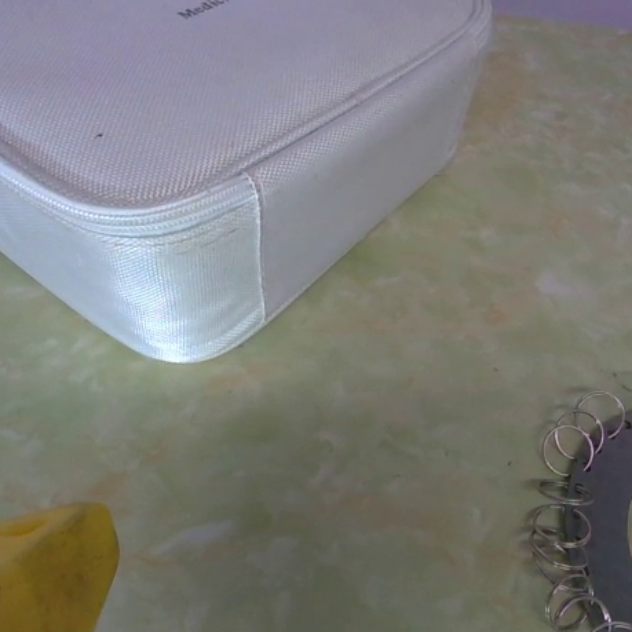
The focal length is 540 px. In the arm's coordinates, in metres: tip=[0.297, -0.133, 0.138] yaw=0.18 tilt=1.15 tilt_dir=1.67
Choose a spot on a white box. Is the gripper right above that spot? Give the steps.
White box: at (176, 161)
Spot straight below the gripper: (326, 613)
Error right in the picture ≈ -0.067 m
Error up in the picture ≈ 0.120 m
Picture right, in the arm's axes = (cos(yaw), sin(yaw)) = (cos(0.18), sin(0.18)) = (0.984, 0.179)
Picture up, in the arm's axes = (-sin(yaw), cos(yaw)) = (-0.179, 0.984)
Move = error right * picture right + error up * picture up = -0.067 * (0.984, 0.179) + 0.120 * (-0.179, 0.984) = (-0.087, 0.106) m
New position = tip + move = (0.297, -0.133) + (-0.087, 0.106) = (0.210, -0.027) m
Distance to move = sqrt((-0.087)^2 + 0.106^2) = 0.137 m
Lined up (within 0.02 m)? 0.137 >= 0.02, so no
